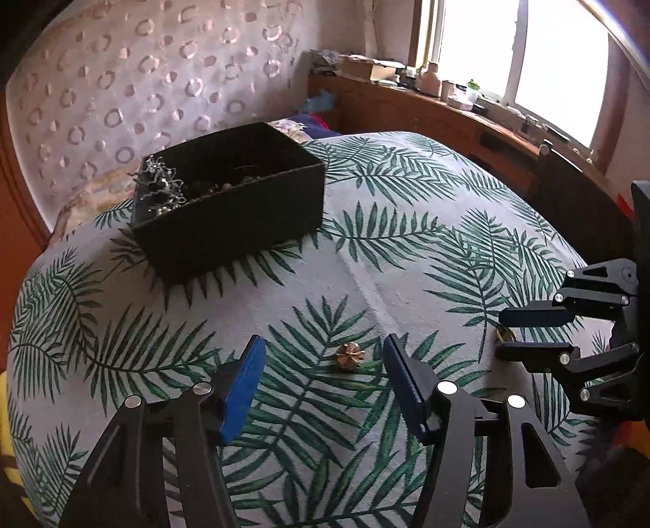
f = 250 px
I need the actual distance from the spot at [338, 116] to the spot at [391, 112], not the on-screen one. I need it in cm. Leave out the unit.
50
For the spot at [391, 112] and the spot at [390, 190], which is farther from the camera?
spot at [391, 112]
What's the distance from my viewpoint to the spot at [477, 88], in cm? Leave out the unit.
98
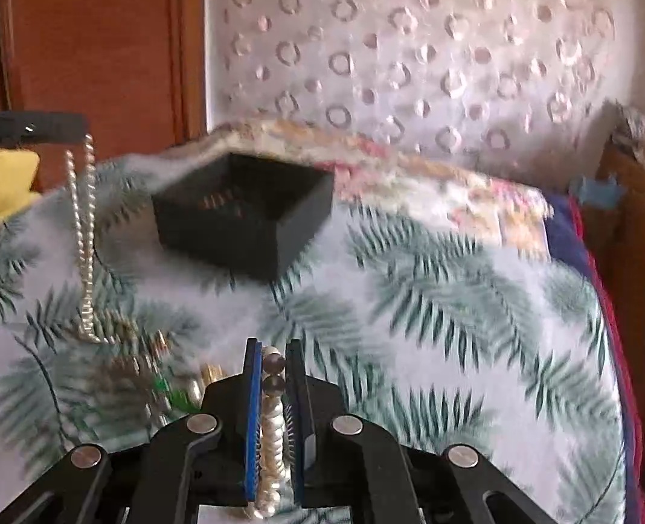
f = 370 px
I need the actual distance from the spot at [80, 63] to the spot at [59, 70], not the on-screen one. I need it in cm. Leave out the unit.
8
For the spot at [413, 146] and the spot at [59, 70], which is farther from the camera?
spot at [413, 146]
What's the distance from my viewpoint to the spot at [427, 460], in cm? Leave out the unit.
7
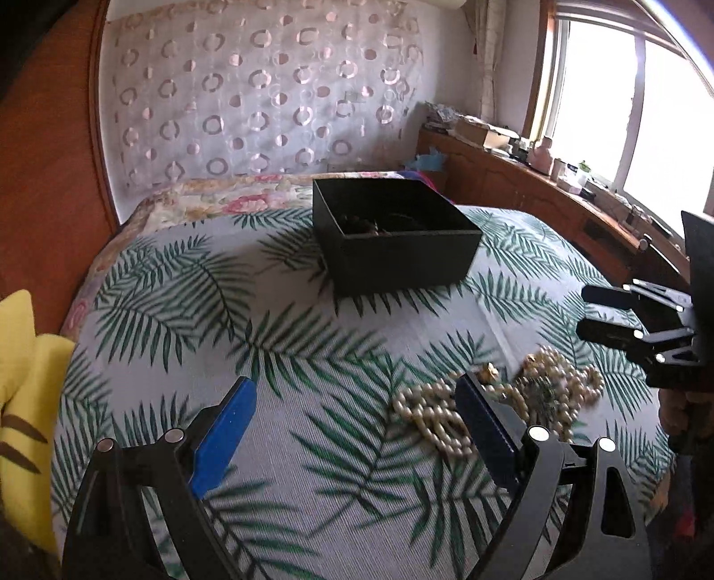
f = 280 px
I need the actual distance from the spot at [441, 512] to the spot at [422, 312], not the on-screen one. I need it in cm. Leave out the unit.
15
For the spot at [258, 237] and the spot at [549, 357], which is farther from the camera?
spot at [258, 237]
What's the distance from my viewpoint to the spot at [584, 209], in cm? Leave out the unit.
91
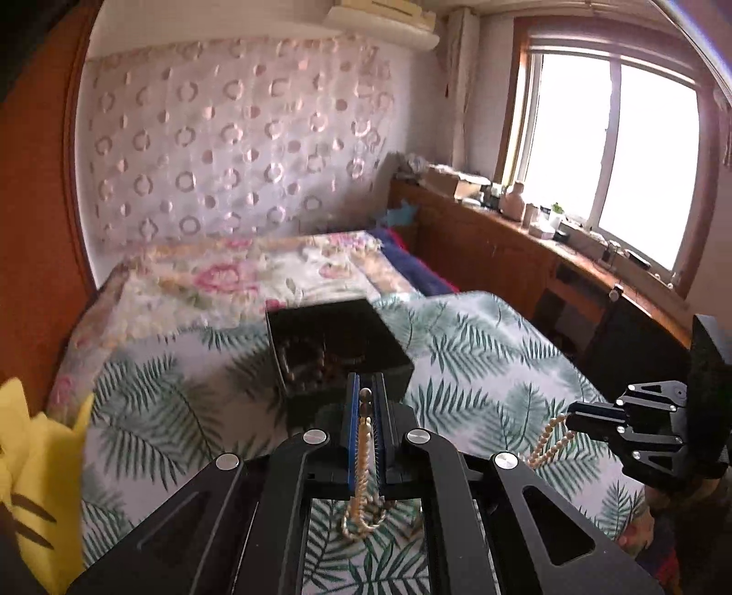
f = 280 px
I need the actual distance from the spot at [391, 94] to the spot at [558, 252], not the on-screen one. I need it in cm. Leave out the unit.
171
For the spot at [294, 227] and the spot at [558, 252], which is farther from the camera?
spot at [294, 227]
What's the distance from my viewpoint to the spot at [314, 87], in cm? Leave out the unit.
148
